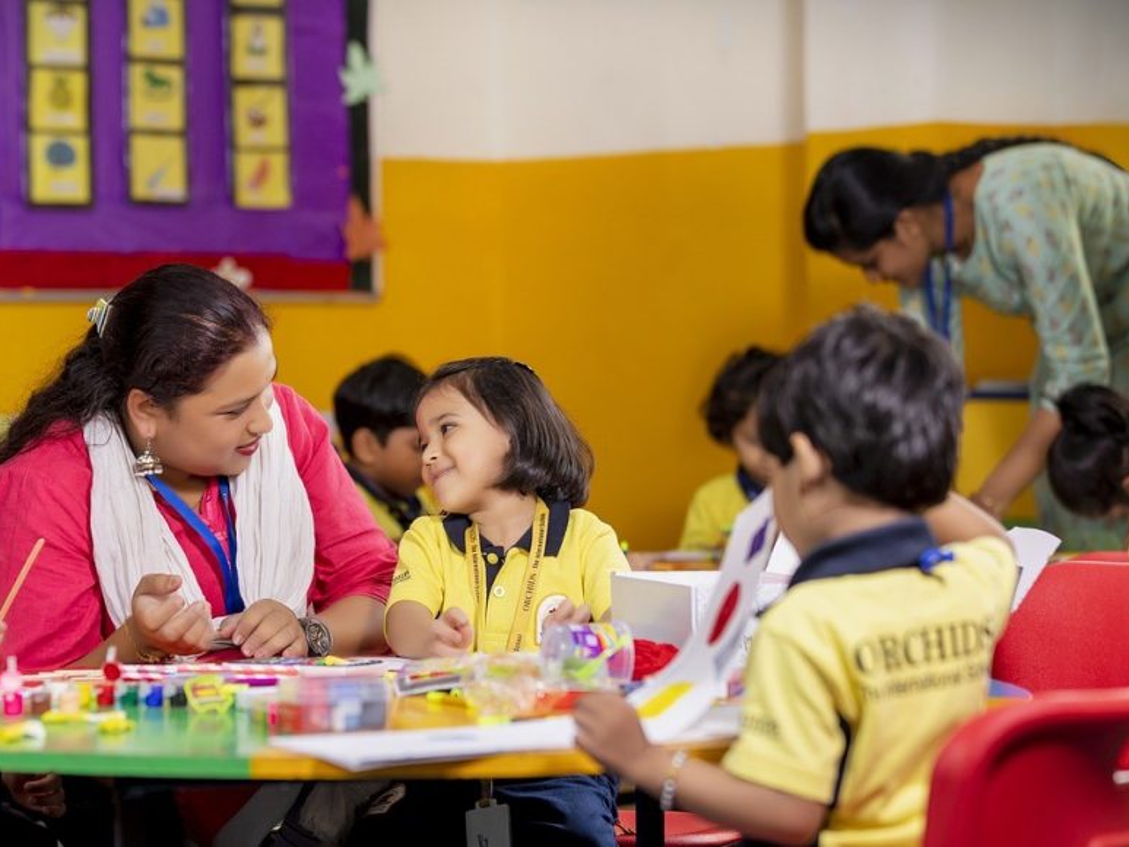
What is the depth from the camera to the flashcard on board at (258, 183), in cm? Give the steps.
Opposite edges: (232, 180), (291, 181)
Actual span parallel to the image plane ~ 20.3 cm
Span in the image = sqrt((291 - 232)**2 + (181 - 180)**2) = 59 px
Focal length ~ 1760 px
Depth = focal length * actual span / span in the image = 1760 * 20.3 / 59 = 605.6 cm
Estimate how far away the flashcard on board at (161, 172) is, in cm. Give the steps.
Opposite edges: (158, 133), (158, 203)
Actual span parallel to the image plane ~ 23.7 cm
Span in the image = 203 - 133 = 70 px
Depth = focal length * actual span / span in the image = 1760 * 23.7 / 70 = 595.9 cm
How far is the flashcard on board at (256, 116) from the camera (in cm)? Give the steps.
Opposite edges: (259, 84), (259, 148)
Actual span parallel to the image plane ~ 22.2 cm
Span in the image = 148 - 84 = 64 px
Depth = focal length * actual span / span in the image = 1760 * 22.2 / 64 = 610.5 cm
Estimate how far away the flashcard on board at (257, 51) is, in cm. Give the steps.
Opposite edges: (257, 13), (257, 81)
Actual span parallel to the image plane ~ 23.4 cm
Span in the image = 81 - 13 = 68 px
Depth = focal length * actual span / span in the image = 1760 * 23.4 / 68 = 605.6 cm
